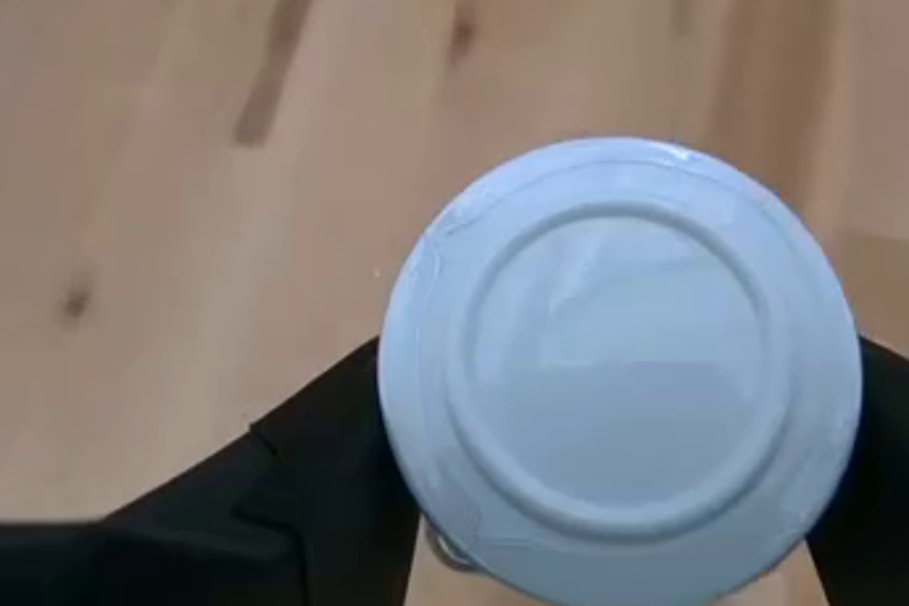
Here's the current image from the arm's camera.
The distance from the camera to the white-lidded jar comes out to 76mm.
From the image, the width of the white-lidded jar is estimated at 44mm.
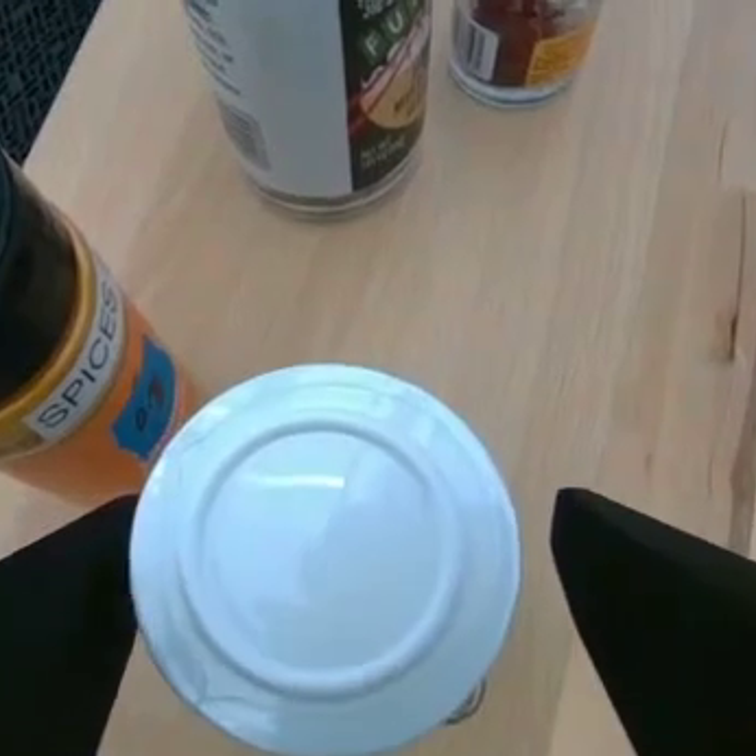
The distance from the camera to the white-lidded jar comes out to 77mm.
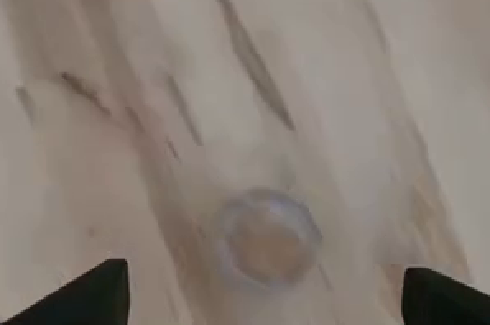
The distance from the camera to the small grey-lidded jar comes out to 259mm.
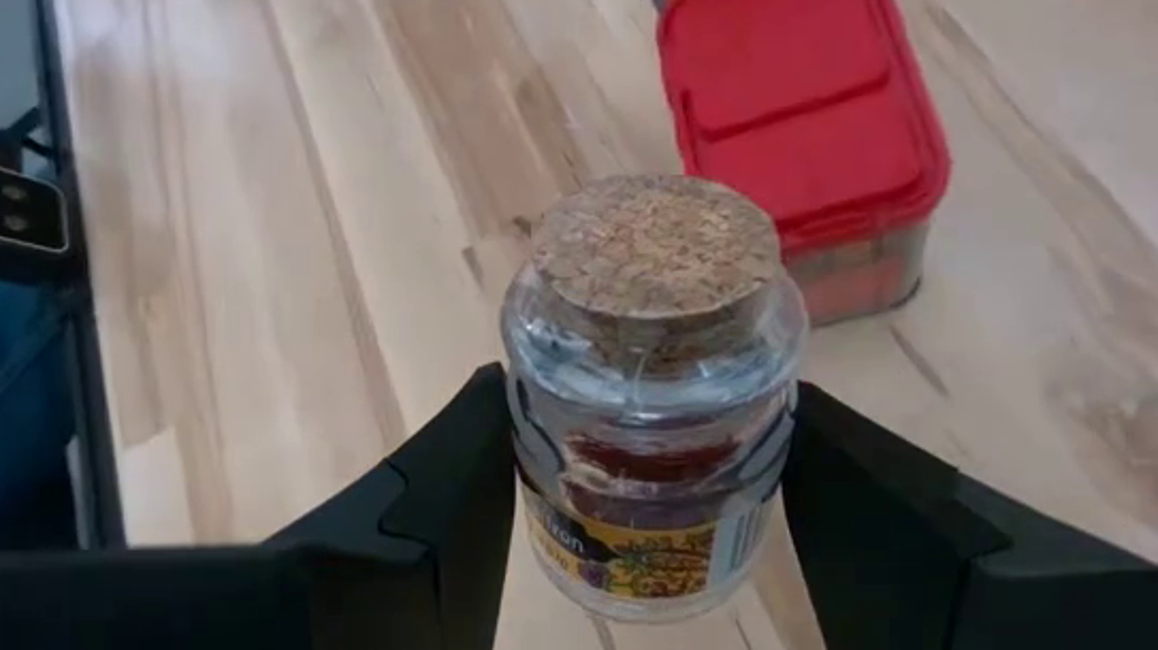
The distance from the camera to the cork stopper comes out to 81mm.
